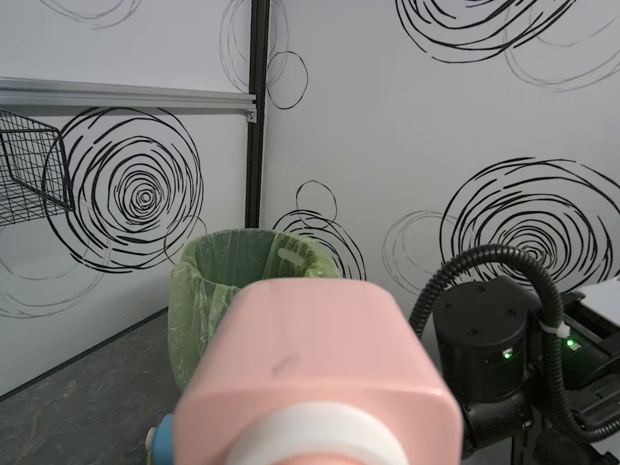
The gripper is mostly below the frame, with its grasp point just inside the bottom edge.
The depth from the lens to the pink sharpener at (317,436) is 0.057 meters.
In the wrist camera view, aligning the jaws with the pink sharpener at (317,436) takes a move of 0.001 meters right and 0.037 meters up.
